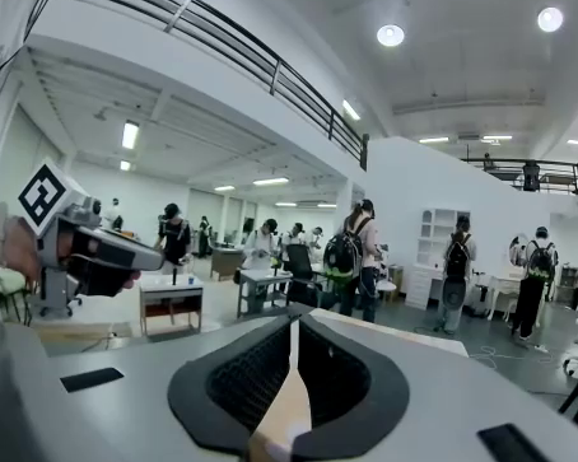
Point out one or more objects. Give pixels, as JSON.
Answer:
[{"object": "tablecloth", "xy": [280, 419]}]

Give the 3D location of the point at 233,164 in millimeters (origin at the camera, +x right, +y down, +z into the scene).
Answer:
(-1218, -1444, 3989)

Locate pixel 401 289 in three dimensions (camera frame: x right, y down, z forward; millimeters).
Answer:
(2309, 1226, 3533)

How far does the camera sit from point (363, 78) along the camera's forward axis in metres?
4.02

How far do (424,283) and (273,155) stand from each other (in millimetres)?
3459

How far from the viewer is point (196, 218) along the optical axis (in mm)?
5287

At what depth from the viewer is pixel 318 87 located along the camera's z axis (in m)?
3.26

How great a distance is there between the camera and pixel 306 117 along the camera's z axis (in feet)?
9.96

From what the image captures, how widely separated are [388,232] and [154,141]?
5181 mm

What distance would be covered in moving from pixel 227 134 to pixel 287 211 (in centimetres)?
354.9

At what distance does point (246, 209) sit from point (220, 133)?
2.84m

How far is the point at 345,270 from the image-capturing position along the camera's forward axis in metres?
1.56

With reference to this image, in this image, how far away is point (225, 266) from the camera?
14.491 feet

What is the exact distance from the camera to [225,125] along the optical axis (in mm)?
2579

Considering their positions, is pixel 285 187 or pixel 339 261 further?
pixel 285 187

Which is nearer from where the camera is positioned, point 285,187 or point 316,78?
point 316,78

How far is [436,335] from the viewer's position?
6.402 feet

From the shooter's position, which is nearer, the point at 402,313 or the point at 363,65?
the point at 402,313
